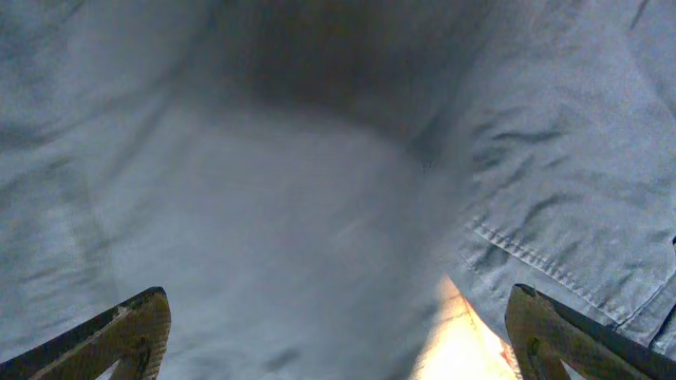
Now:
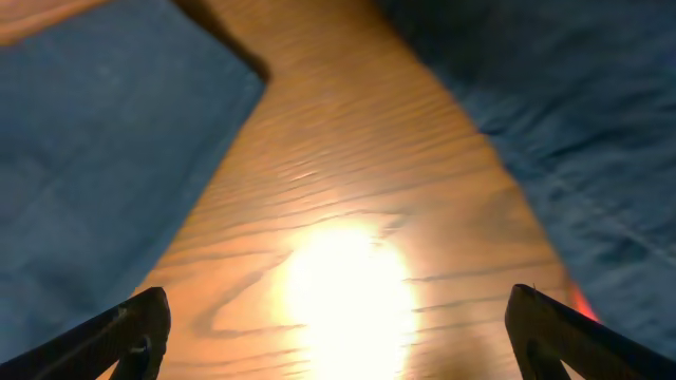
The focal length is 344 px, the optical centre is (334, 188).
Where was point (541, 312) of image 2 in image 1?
on the gripper
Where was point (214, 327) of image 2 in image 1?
out of view
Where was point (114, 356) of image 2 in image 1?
on the gripper
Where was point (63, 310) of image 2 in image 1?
out of view
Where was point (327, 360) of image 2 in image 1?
out of view
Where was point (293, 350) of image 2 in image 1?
out of view
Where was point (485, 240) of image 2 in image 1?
[384, 261]
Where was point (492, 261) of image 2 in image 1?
[393, 280]
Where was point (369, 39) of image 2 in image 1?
[257, 88]
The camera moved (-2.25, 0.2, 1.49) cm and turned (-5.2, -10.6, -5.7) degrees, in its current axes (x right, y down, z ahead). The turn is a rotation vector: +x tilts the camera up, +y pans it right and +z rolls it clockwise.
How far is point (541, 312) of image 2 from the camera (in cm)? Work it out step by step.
In image 1: it moves with the camera, so can't triangulate
Depth: about 8.0 cm
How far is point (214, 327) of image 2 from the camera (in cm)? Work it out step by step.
In image 1: out of view, so can't triangulate
Depth: about 27.0 cm
